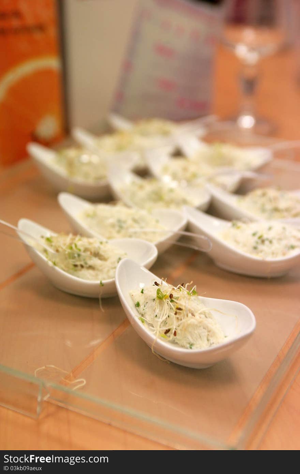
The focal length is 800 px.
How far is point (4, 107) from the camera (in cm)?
84.2
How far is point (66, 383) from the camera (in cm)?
52.1
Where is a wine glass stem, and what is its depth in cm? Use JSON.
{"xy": [248, 91], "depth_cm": 105.7}
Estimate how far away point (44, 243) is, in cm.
61.8
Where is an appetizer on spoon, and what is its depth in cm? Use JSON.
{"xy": [181, 318], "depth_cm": 52.8}
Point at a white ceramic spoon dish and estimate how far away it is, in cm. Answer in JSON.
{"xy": [174, 351], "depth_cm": 51.6}
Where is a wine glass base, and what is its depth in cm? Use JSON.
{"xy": [252, 124], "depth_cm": 106.2}
